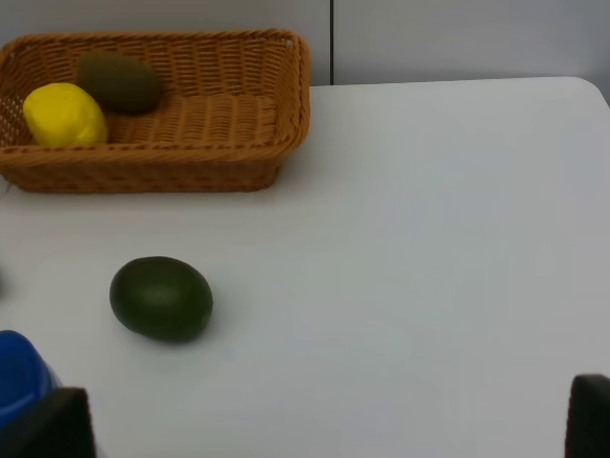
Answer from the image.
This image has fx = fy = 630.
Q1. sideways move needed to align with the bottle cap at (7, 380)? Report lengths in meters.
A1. 0.117 m to the left.

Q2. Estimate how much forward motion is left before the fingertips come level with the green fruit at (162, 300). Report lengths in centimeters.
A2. About 28.4 cm.

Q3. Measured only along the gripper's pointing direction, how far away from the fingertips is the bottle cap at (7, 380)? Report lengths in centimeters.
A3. About 11.4 cm.

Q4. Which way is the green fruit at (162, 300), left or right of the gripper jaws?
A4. Left.

